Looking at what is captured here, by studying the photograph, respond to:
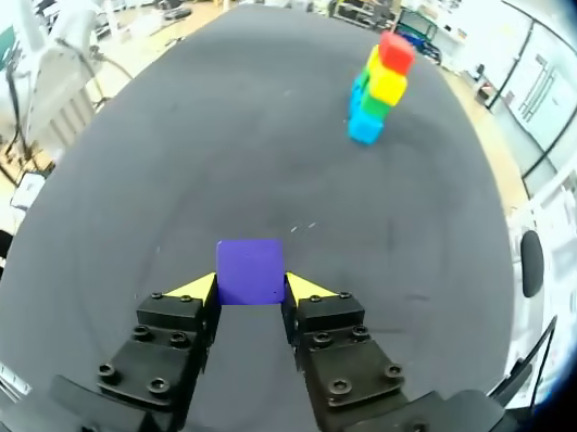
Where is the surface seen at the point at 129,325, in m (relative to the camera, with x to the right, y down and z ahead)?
(-0.119, 0.090, 0.133)

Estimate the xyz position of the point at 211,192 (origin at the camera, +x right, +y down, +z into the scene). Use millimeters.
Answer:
(-68, -20, 196)

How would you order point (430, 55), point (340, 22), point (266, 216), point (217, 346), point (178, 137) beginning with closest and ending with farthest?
point (217, 346) → point (266, 216) → point (178, 137) → point (340, 22) → point (430, 55)

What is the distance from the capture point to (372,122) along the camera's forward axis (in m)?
0.234

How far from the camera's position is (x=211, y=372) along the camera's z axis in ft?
0.437

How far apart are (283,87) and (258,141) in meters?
0.115

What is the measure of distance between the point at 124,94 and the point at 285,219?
0.964 ft

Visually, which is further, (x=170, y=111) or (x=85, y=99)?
(x=85, y=99)

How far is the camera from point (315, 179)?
221 mm

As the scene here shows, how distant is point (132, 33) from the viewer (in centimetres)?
170.7

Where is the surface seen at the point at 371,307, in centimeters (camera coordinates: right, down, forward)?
(7.2, 7.9, 17.7)

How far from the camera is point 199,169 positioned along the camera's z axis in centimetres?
20.4

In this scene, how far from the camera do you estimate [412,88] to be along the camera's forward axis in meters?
0.371

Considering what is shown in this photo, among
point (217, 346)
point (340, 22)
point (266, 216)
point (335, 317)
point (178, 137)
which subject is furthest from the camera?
point (340, 22)

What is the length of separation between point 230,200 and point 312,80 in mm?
235

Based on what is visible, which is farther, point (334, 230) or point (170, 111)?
point (170, 111)

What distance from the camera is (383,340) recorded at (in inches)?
6.51

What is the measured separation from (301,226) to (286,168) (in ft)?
0.199

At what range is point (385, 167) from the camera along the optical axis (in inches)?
9.76

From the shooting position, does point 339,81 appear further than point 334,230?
Yes

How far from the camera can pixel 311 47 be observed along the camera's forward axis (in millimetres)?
368

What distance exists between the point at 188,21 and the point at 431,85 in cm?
336.7

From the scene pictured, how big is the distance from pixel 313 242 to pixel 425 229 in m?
0.133
